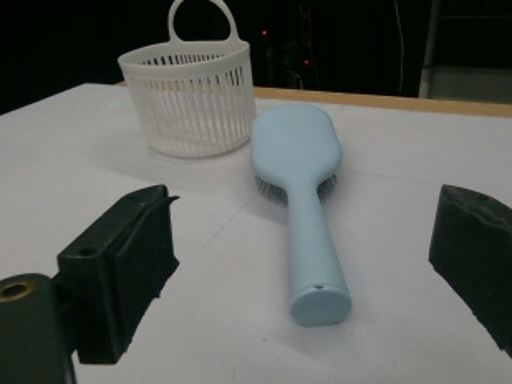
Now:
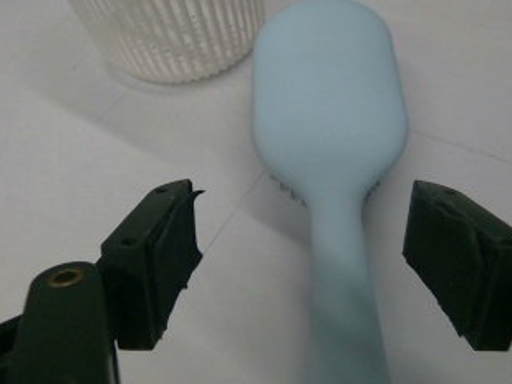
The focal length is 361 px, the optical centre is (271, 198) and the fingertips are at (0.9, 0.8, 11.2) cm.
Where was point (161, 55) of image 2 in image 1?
[187, 144]
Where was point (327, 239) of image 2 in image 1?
[297, 199]
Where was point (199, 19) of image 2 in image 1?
[213, 128]
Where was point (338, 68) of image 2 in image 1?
[300, 130]
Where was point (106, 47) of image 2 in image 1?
[152, 141]
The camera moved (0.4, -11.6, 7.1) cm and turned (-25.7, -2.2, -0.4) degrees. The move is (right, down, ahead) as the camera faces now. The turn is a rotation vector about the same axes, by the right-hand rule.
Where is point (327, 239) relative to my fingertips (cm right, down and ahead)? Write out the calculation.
Same point in image 1: (297, 199)
Lens distortion: small
Corrected for the turn = (297, 199) rotated by (25.7, 2.2, 0.4) degrees = (315, 25)
Shift in y = 25 - 239 = -214 px
Pixels from centre = 25 - 198 = -173 px
Depth = (focal length * move down - pixels from centre * move ahead) / shift = (361 * (-11.6) - (-173) * 7.1) / (-214) = (-4187.6 - (-1228.3)) / (-214) = -2959.3 / (-214) = 13.8 cm
Right of the camera = (x - centre x) * depth / focal length = (327 - 271) * 13.8 / 361 = 2.1 cm
Down from the camera = (y - centre y) * depth / focal length = (239 - 198) * 13.8 / 361 = 1.6 cm
Offset = (right, down, depth) - fingertips = (2.1, 1.6, 13.8) - (0.9, 0.8, 11.2) = (1.2, 0.8, 2.6) cm
Between the fingers? no
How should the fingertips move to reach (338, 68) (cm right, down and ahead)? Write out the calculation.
Same point in image 1: (300, 130)
Lens distortion: small
Corrected for the turn = (300, 130) rotated by (25.7, 2.2, 0.4) degrees = (323, -68)
Shift in y = -68 - 68 = -136 px
Pixels from centre = -68 - 198 = -266 px
Depth = (focal length * move down - pixels from centre * move ahead) / shift = (361 * (-11.6) - (-266) * 7.1) / (-136) = (-4187.6 - (-1888.6)) / (-136) = -2299 / (-136) = 16.9 cm
Right of the camera = (x - centre x) * depth / focal length = (338 - 271) * 16.9 / 361 = 3.1 cm
Down from the camera = (y - centre y) * depth / focal length = (68 - 198) * 16.9 / 361 = -6.1 cm
Offset = (right, down, depth) - fingertips = (3.1, -6.1, 16.9) - (0.9, 0.8, 11.2) = (2.2, -6.9, 5.7) cm
Between the fingers? no
